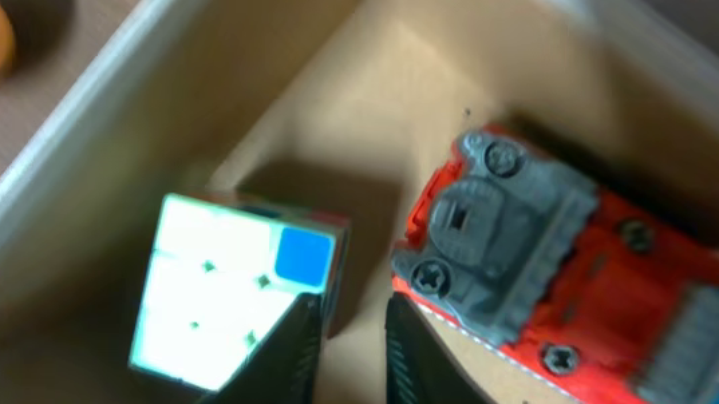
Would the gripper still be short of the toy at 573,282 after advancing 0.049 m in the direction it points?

No.

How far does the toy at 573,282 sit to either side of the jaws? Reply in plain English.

Measured sideways from the fingers, the position of the toy at 573,282 is 0.059 m right.

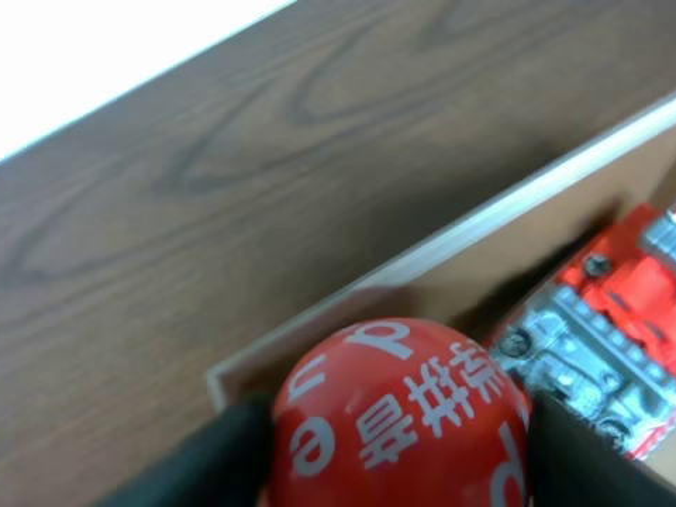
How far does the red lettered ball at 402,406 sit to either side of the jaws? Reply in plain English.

Measured sideways from the fingers, the position of the red lettered ball at 402,406 is 0.003 m right.

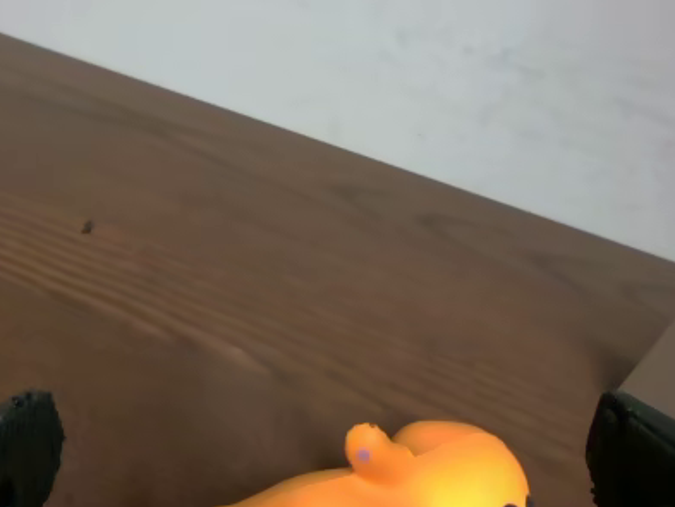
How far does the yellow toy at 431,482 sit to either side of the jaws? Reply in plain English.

Measured sideways from the fingers, the position of the yellow toy at 431,482 is 0.045 m right.

